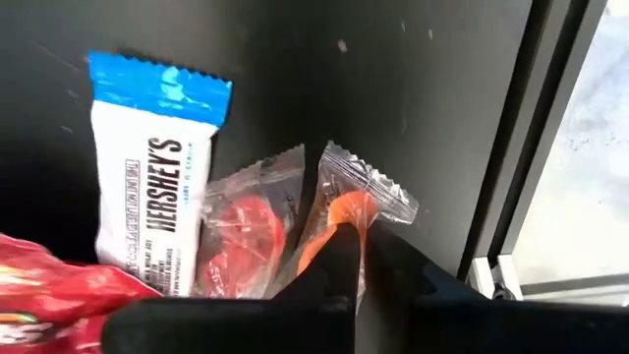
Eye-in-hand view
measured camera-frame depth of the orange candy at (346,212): 103 millimetres.
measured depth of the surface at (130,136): 83 millimetres.
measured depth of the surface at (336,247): 81 millimetres.
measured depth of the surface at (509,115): 108 millimetres.
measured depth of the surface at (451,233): 129 millimetres.
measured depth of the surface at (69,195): 97 millimetres.
